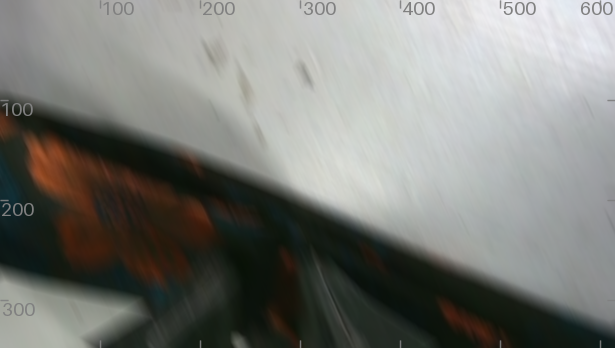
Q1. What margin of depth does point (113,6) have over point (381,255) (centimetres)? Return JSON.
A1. {"value_cm": 4.5}

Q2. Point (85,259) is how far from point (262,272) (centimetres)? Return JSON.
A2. {"value_cm": 5.1}

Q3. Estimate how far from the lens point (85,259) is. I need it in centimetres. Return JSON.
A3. {"value_cm": 14.7}

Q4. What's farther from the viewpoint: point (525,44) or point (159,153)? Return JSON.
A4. {"value": "point (159,153)"}

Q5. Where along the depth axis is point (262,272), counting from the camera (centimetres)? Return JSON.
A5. {"value_cm": 14.6}

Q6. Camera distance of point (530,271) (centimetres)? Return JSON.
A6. {"value_cm": 12.6}

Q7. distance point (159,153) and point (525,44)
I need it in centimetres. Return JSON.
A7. {"value_cm": 11.3}

